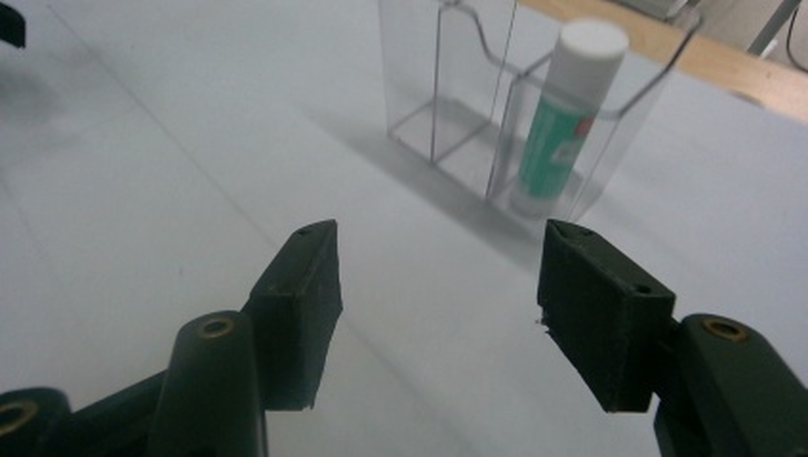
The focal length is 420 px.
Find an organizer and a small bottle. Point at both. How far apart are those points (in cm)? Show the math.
Organizer: at (467, 48), depth ~ 18.0 cm
Small bottle: at (593, 42), depth ~ 15.2 cm
Offset in the image plane ~ 4.3 cm
Depth offset = 18.0 - 15.2 = 2.8 cm
Straight-line distance = sqrt(offset in the image plane**2 + depth offset**2) = sqrt(4.3**2 + 2.8**2) = 5.1 cm
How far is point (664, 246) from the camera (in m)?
0.217
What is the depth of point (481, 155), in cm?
21.7
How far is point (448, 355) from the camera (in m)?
0.186
